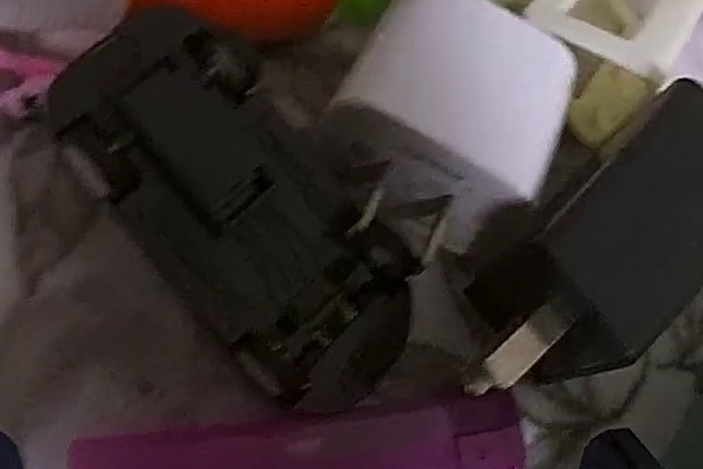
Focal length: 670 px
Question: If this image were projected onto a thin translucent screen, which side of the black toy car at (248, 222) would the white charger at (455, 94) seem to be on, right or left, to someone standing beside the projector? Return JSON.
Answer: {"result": "right"}

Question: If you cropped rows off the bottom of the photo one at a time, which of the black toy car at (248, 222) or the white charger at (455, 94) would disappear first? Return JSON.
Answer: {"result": "the black toy car"}

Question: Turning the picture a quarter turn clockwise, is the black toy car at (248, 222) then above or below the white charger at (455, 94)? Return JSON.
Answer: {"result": "above"}

